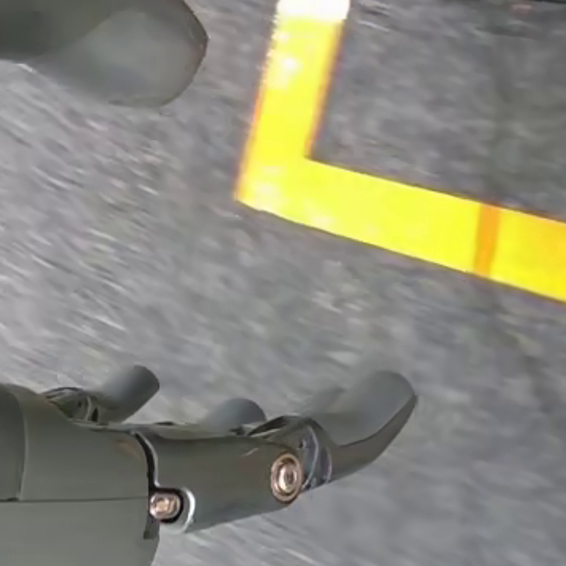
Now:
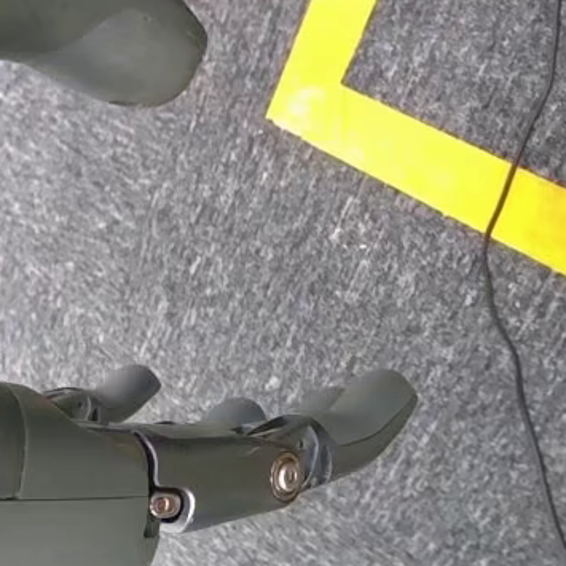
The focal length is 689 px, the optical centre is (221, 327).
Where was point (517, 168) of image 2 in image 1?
[486, 205]
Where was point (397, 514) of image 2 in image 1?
out of view
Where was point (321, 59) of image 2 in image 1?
[281, 140]
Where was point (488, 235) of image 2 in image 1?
[473, 273]
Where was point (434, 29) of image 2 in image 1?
[382, 95]
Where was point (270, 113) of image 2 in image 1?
[241, 197]
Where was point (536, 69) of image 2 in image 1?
[484, 113]
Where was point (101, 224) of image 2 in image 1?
[90, 330]
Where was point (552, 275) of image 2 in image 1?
[542, 299]
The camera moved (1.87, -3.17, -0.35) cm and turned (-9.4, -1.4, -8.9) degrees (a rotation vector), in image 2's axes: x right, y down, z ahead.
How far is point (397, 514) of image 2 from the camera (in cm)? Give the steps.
Match in image 1: out of view, so can't triangulate
Depth ~ 72.3 cm
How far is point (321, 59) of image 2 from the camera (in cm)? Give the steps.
Match in image 1: (281, 140)
Lens distortion: small
Without the rotation = (281, 140) rotated by (9.4, 1.4, 8.9) degrees = (341, 25)
Parallax in y = 25 - 59 = -34 px
Pixels from centre = 25 - 327 = -302 px
Depth = (focal length * move down - pixels from centre * move ahead) / parallax = (689 * (-3.17) - (-302) * (-0.35)) / (-34) = (-2184.13 - 105.7) / (-34) = -2289.83 / (-34) = 67.3 cm
